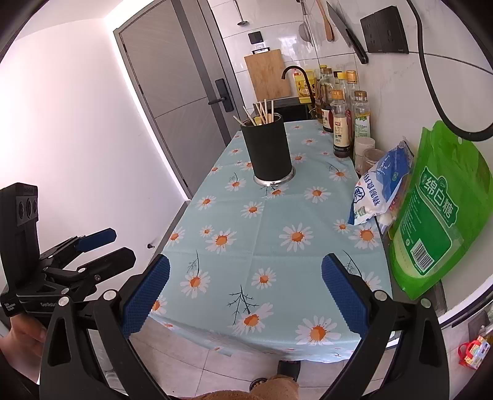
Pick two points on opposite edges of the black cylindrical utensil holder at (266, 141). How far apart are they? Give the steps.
Actual size ≈ 10.1 cm
Edge pixels: (248, 154), (288, 146)
Size in the image = √((288 - 248)² + (154 - 146)²) = 41 px
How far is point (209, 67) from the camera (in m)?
1.132
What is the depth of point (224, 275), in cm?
32.5
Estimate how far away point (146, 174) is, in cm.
161.1
